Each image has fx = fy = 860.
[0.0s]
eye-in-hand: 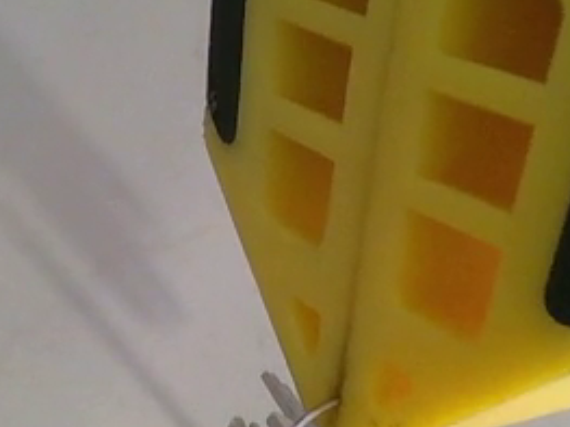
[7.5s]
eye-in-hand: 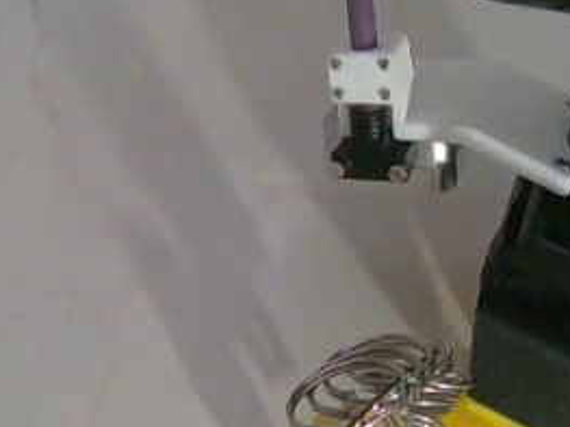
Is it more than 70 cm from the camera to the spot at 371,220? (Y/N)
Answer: N.
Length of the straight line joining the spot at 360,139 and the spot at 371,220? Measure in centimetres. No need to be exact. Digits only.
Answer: 10
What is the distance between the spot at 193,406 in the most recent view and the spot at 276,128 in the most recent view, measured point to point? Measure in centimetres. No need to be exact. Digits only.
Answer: 12
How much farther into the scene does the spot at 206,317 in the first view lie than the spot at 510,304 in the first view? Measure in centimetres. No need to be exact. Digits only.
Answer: 28
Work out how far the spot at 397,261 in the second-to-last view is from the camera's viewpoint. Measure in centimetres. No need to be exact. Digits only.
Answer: 8
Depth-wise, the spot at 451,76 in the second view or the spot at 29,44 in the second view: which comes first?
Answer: spot at 451,76 in the second view
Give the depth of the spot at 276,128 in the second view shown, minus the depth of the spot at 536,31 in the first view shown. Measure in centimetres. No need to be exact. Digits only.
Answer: 29
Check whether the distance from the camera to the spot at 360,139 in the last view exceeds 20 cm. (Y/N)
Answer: Y.
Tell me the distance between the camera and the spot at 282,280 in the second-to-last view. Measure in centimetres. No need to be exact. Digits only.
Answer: 9
